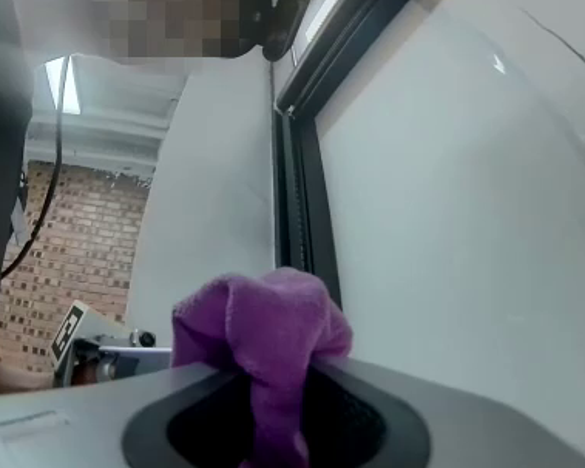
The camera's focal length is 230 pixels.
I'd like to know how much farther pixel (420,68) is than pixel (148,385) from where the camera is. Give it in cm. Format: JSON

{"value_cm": 28.5}

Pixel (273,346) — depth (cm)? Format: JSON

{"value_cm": 8.4}

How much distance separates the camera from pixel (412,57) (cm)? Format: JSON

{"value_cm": 35.9}

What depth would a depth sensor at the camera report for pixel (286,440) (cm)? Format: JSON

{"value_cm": 8.2}

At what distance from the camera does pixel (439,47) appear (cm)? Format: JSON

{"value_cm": 30.7}

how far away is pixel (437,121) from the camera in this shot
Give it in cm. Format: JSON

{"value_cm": 31.8}

